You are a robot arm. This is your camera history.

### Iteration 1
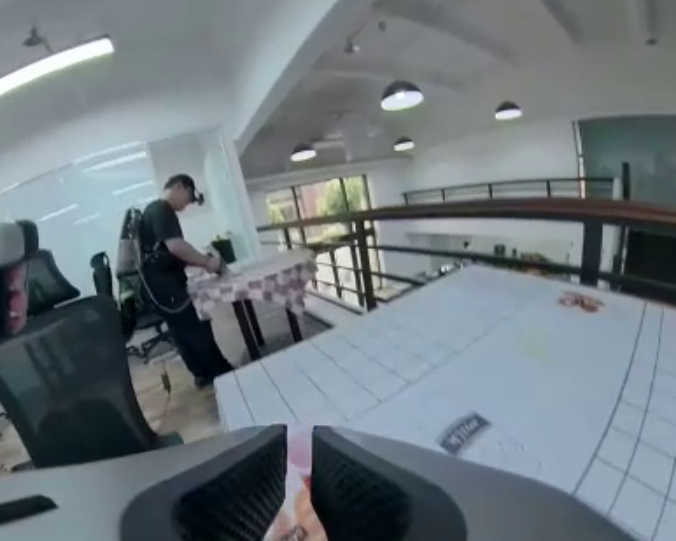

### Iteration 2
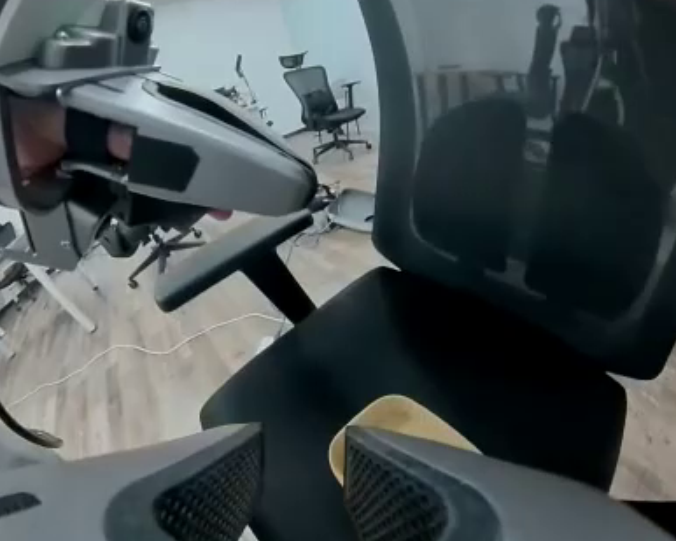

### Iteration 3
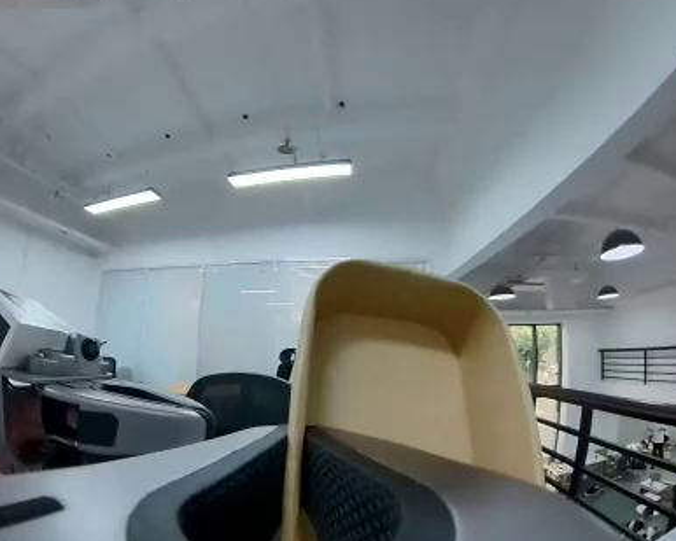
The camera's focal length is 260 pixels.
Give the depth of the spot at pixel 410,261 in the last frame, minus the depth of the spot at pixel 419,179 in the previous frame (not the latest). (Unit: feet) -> 10 feet
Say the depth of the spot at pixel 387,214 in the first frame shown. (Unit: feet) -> Approx. 5 feet
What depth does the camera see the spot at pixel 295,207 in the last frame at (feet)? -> Approx. 12 feet
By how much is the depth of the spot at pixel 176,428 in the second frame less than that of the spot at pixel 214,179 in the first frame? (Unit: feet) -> 8 feet
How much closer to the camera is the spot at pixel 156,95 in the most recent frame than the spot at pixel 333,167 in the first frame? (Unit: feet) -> 14 feet
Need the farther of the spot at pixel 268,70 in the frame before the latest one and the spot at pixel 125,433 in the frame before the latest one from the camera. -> The spot at pixel 268,70 in the frame before the latest one
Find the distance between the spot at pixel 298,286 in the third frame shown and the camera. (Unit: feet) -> Approx. 11 feet
